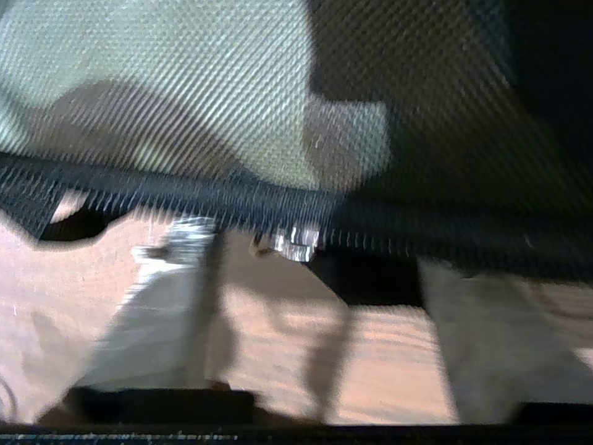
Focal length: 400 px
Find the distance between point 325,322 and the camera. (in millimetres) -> 308 millimetres
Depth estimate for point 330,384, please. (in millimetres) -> 331 millimetres
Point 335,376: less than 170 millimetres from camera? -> no
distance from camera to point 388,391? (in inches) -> 12.5 inches
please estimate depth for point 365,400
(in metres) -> 0.327 metres
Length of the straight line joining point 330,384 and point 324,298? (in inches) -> 3.3 inches
